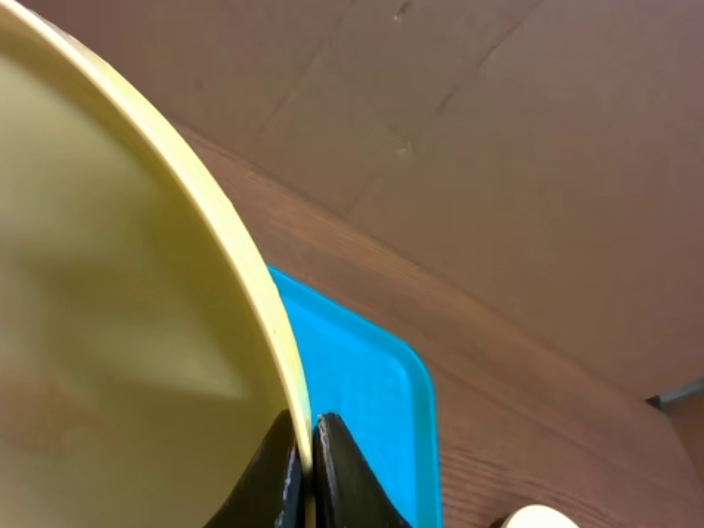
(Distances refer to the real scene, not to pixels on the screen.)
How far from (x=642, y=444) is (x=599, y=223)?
0.380 meters

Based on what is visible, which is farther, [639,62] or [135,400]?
[639,62]

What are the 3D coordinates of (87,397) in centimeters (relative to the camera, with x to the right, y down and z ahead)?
(-6.8, 3.4, 11.6)

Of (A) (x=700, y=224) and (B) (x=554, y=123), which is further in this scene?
(A) (x=700, y=224)

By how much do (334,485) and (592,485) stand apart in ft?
2.194

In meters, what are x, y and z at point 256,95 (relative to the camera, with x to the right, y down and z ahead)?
(-0.106, -0.186, 0.519)

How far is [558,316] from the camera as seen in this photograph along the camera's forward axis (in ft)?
2.443

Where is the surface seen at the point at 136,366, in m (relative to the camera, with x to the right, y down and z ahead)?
(-0.051, 0.024, 0.110)

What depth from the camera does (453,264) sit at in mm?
679

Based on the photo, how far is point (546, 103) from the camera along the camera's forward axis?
0.530 metres

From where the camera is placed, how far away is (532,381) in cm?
67.9

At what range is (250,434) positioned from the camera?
0.105 metres

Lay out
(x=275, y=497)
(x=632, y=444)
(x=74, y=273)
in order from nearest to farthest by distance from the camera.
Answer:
1. (x=275, y=497)
2. (x=74, y=273)
3. (x=632, y=444)

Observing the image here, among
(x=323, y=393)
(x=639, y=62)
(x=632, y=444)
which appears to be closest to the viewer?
(x=323, y=393)

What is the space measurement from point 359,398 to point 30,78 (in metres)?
0.401

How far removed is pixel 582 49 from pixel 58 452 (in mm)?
549

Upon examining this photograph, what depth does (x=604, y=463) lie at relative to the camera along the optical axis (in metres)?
0.664

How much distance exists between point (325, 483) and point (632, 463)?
798mm

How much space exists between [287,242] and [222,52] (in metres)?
0.212

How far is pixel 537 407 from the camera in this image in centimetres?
64.6

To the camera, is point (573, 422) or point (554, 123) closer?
point (554, 123)

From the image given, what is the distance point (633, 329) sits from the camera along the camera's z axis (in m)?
0.762

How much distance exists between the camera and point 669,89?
520 millimetres
